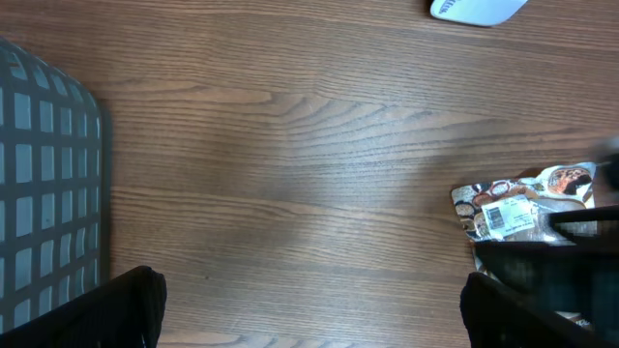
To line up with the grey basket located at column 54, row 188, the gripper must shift left.
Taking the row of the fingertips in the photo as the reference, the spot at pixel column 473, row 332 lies below it.
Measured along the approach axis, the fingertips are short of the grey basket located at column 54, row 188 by 5.5 inches.
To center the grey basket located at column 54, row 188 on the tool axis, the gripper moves 7.8 inches to the left and 1.7 inches down.
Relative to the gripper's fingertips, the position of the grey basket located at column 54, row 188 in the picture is higher.
